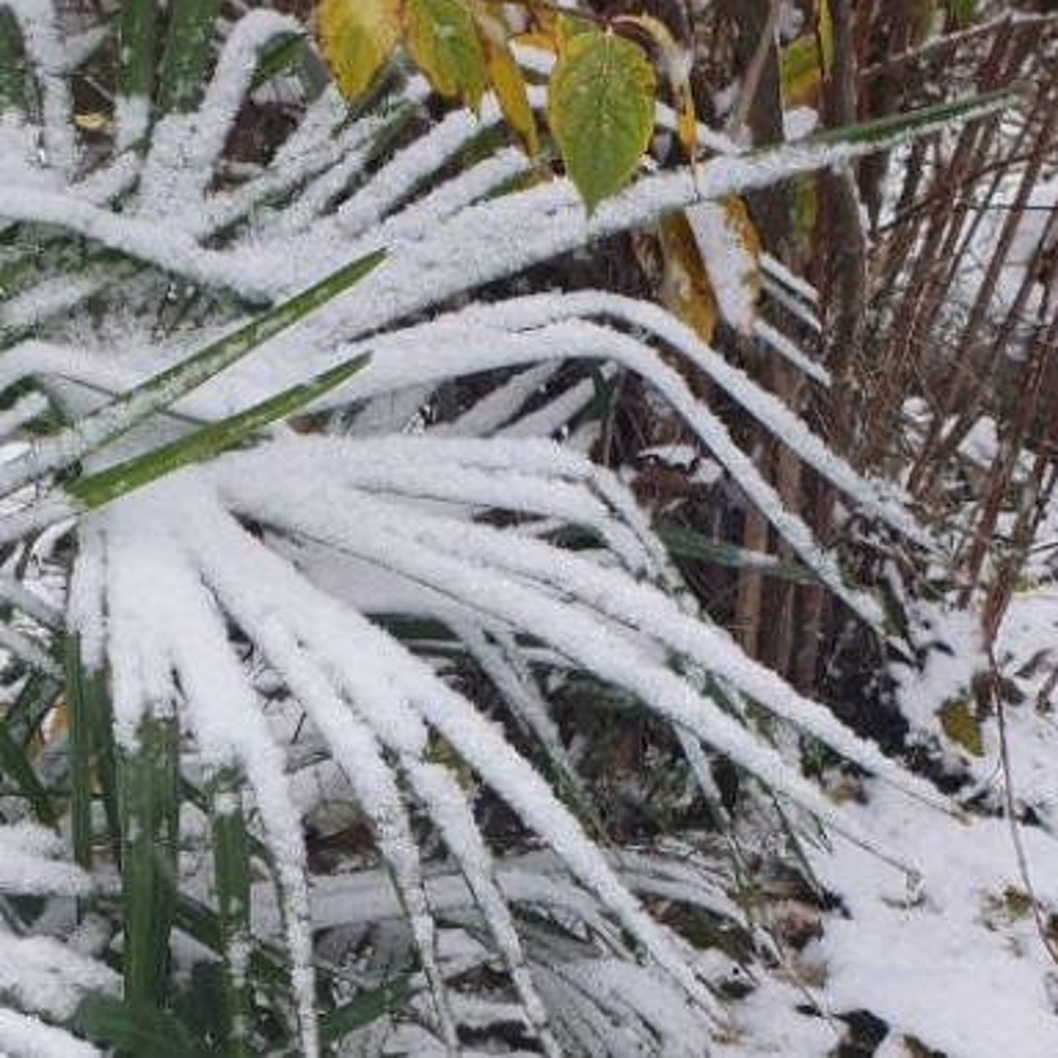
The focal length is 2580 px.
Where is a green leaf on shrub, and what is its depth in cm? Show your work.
Pixel: (602, 114)
Edges: (596, 208), (607, 34)
Apparent size = sqrt((607 - 596)**2 + (208 - 34)**2) = 174 px
Actual size ~ 10.8 cm
Distance = focal length * actual size / apparent size = 2580 * 10.8 / 174 = 160.1 cm
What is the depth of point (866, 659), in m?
2.897
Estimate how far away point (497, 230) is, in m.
1.786
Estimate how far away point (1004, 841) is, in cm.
268.8
